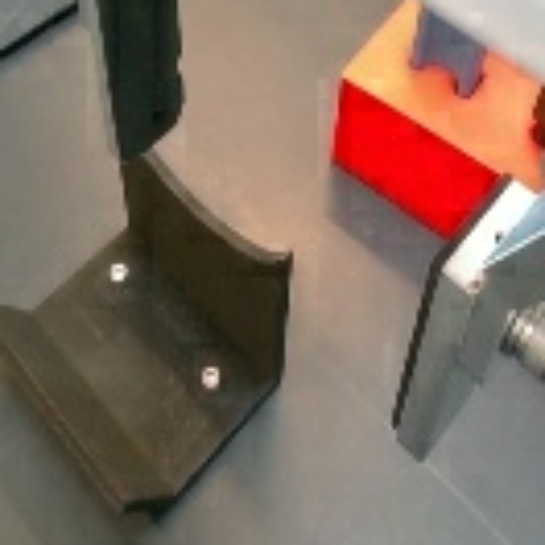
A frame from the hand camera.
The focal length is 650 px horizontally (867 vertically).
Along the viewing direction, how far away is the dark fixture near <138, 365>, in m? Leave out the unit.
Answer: 0.33
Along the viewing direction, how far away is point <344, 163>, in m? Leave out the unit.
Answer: 0.43
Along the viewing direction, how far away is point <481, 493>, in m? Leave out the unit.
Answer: 0.31
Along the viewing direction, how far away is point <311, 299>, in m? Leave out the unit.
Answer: 0.37
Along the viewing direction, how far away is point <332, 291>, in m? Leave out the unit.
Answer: 0.38
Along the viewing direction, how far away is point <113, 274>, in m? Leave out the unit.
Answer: 0.36
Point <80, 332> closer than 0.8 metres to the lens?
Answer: yes
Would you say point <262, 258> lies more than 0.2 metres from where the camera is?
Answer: yes
